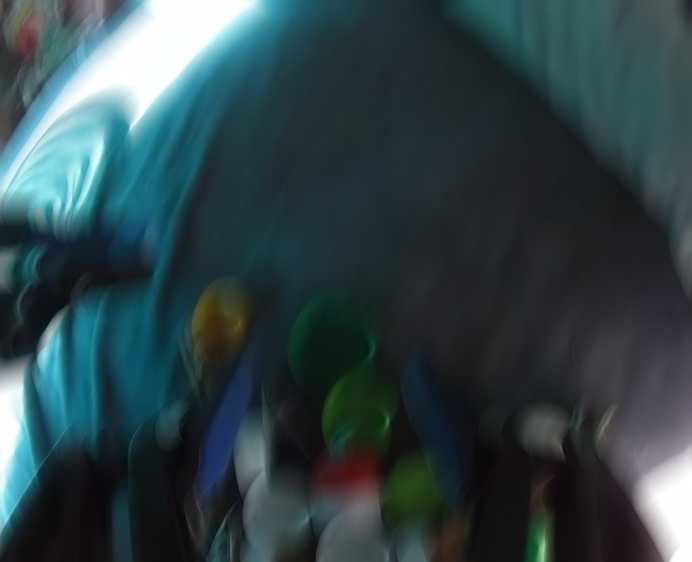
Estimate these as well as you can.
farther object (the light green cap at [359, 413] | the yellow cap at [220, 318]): yellow cap
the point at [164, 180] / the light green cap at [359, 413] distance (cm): 21.2
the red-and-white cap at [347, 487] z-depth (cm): 11.8
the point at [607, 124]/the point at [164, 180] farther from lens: point at [164, 180]
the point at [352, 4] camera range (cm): 27.0
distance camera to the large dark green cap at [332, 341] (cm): 16.1
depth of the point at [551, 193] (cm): 16.1
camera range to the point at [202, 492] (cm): 6.2
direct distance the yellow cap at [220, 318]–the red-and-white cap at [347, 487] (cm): 10.5
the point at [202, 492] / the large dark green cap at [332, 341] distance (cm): 10.4
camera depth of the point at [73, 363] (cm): 18.4
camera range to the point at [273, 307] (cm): 17.2
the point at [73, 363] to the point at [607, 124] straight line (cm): 38.8
